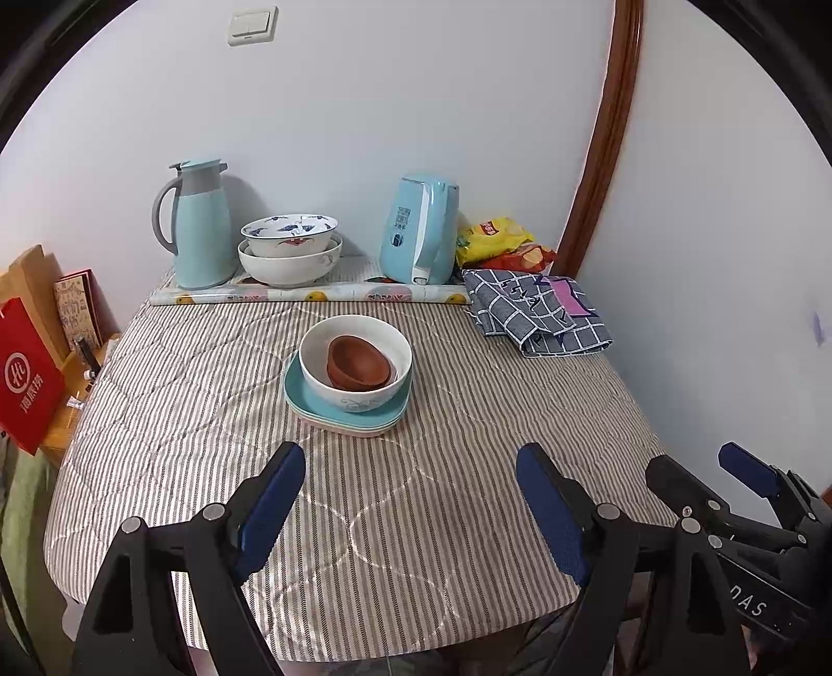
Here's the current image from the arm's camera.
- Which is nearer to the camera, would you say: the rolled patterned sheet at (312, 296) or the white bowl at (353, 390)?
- The closer one is the white bowl.
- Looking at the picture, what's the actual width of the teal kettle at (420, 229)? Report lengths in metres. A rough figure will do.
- Maybe 0.13 m.
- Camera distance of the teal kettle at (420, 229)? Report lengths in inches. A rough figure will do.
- The camera is 20 in from the teal kettle at (420, 229).
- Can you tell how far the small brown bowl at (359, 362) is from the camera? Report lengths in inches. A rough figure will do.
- It's roughly 14 in from the lens.
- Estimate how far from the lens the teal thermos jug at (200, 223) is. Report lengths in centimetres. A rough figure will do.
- Its depth is about 43 cm.
